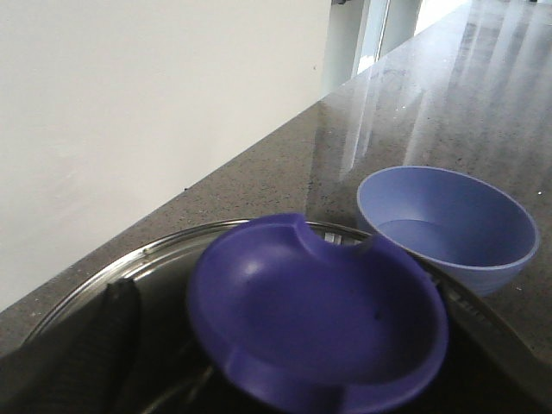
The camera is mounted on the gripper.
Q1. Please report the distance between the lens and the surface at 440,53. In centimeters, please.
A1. 102.3 centimeters

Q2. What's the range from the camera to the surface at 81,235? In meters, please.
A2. 0.364 meters

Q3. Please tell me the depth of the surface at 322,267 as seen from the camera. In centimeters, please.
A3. 10.5 centimeters

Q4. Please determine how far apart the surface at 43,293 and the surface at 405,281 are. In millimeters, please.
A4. 327 millimeters

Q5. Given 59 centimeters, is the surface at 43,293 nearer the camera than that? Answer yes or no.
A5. Yes

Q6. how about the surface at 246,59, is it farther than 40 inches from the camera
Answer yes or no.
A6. No

